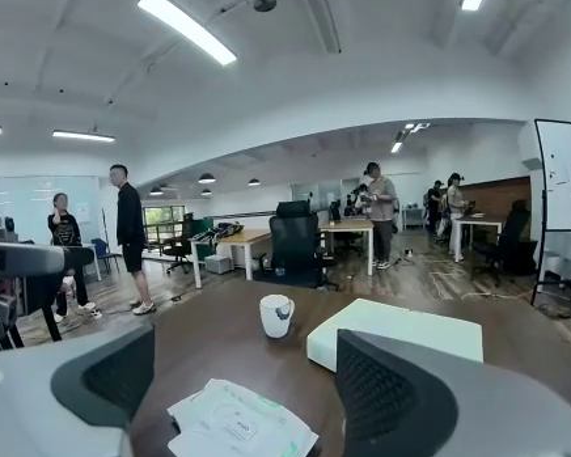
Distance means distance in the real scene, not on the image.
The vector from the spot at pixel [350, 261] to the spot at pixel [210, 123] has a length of 3.81 m.
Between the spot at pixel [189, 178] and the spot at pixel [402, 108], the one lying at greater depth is the spot at pixel [189, 178].
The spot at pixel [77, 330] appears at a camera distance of 1.30 m.
